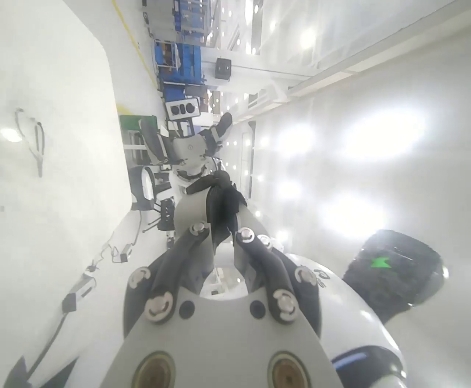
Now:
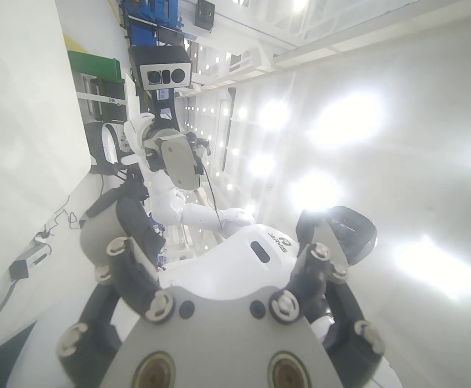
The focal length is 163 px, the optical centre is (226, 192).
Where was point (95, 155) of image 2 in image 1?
[135, 194]
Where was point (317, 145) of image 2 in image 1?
[348, 163]
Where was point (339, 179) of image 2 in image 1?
[383, 197]
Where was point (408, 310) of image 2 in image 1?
out of view
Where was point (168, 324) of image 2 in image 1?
on the gripper
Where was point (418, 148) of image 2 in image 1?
out of view
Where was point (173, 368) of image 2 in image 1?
on the gripper
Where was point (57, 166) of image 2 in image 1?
[105, 207]
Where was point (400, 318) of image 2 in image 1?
out of view
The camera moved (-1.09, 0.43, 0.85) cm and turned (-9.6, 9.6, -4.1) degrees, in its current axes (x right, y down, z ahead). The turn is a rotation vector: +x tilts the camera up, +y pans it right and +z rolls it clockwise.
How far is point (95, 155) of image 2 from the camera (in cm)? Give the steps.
In image 1: (135, 194)
Lens distortion: small
Without the rotation = (135, 194) rotated by (9.6, -9.6, 4.1) degrees = (94, 156)
Parallax in x = 94 - 95 = -1 px, too small to triangulate
Depth ≈ 182.2 cm
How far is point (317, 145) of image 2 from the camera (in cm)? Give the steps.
In image 1: (348, 163)
Lens distortion: small
Without the rotation = (348, 163) rotated by (9.6, -9.6, 4.1) degrees = (316, 146)
Parallax in x = 316 - 317 = -1 px, too small to triangulate
Depth ≈ 264.3 cm
